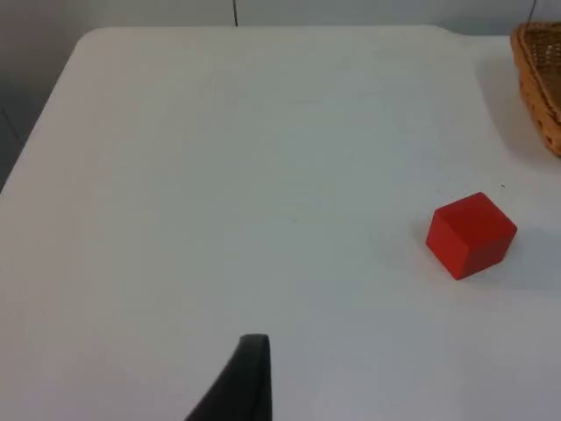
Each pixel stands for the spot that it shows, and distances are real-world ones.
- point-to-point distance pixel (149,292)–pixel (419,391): 9.3 inches
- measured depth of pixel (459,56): 27.2 inches
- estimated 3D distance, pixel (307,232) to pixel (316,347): 4.7 inches
